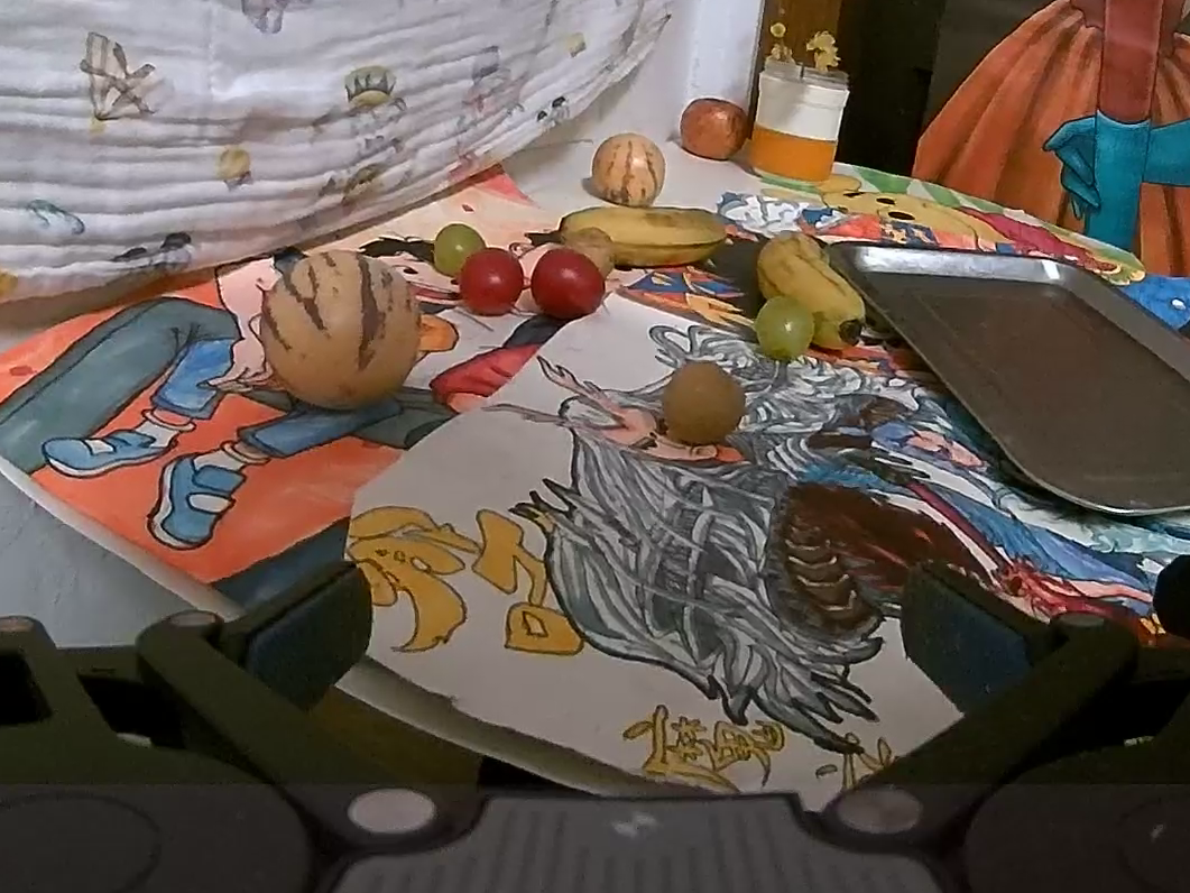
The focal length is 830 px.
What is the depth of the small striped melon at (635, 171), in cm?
58.7
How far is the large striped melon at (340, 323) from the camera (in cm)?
26.1
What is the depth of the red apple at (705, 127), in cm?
80.6
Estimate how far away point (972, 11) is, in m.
0.894
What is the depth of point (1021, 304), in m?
0.482
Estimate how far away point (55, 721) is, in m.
0.061
